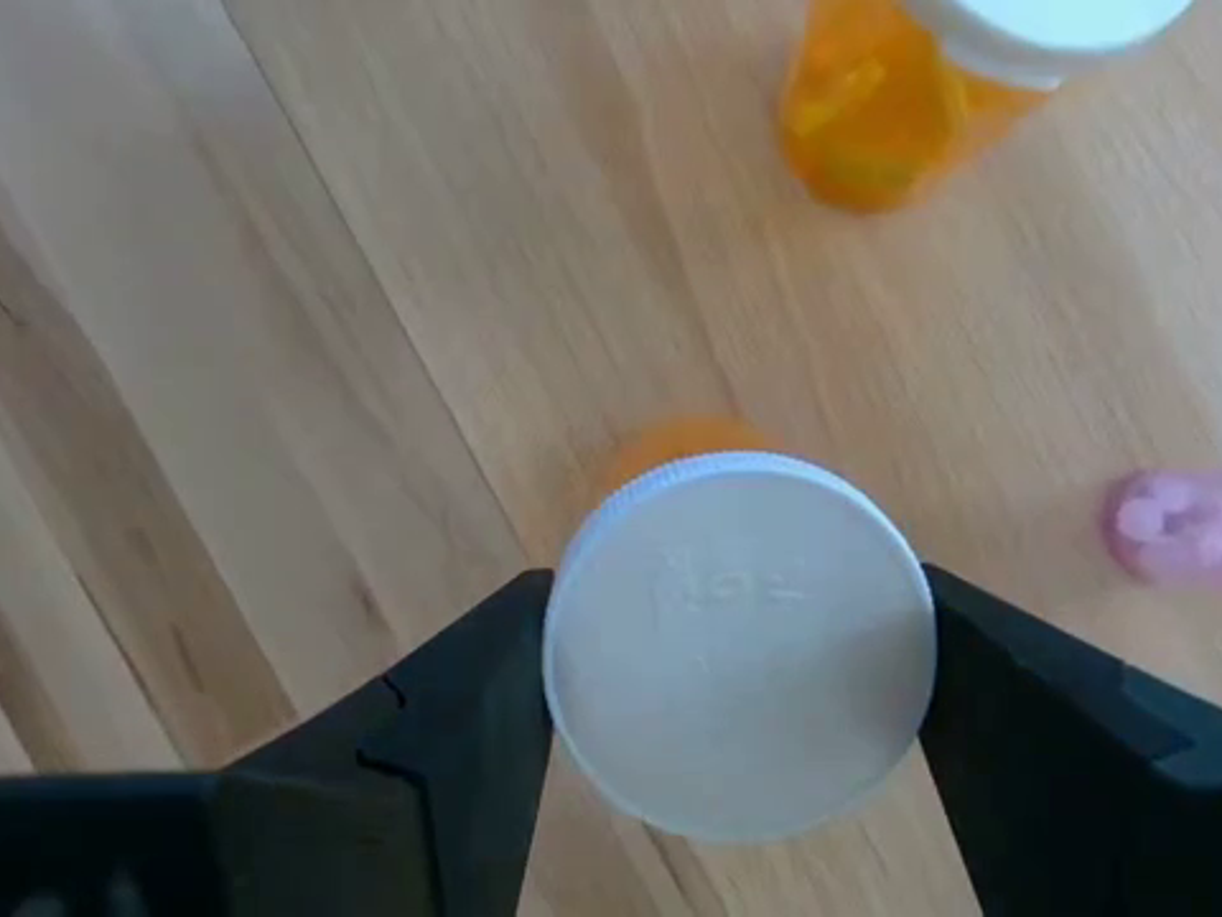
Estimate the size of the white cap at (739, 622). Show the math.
Real size ≈ 4.3 cm
Edges: (739, 454), (739, 841)
Size in pixels = 841 − 454 = 387 px
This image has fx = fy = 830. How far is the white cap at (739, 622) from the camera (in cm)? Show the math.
Distance from the camera = focal length × real size / size in pixels = 830 × 4.3 / 387 = 9.2 cm
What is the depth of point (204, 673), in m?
0.291
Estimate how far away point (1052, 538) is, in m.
0.163
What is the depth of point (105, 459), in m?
0.289
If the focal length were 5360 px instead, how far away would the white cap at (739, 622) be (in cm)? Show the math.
Distance from the camera = focal length × real size / size in pixels = 5360 × 4.3 / 387 = 59.6 cm
